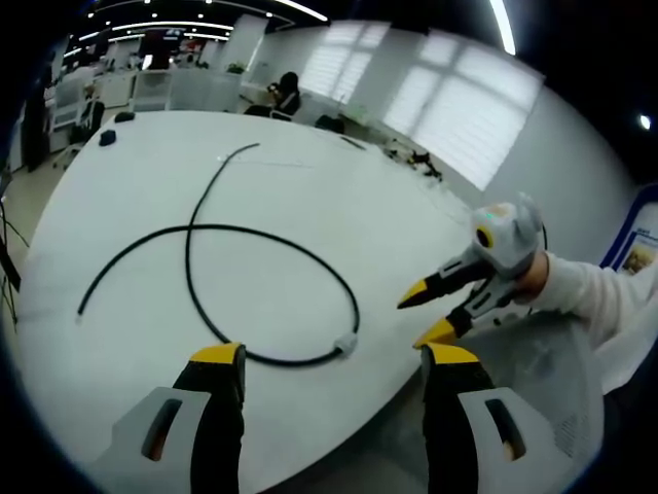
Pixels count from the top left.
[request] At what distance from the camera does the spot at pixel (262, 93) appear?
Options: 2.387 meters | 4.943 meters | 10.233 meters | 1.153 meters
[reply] 2.387 meters
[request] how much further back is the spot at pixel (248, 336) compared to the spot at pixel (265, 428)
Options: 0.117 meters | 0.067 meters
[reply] 0.067 meters
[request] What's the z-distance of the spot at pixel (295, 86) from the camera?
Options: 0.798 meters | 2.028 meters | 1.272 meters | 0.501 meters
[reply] 2.028 meters
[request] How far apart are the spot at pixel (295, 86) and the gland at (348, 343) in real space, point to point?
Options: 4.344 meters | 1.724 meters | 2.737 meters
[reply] 2.737 meters
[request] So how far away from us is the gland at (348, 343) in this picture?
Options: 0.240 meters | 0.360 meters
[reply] 0.240 meters
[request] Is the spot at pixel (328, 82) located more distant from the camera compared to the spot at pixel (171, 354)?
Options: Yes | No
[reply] Yes
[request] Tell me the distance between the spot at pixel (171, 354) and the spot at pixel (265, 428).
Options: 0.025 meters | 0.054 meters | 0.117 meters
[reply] 0.117 meters
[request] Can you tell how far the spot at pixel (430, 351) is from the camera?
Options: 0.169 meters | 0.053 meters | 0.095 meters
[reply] 0.095 meters
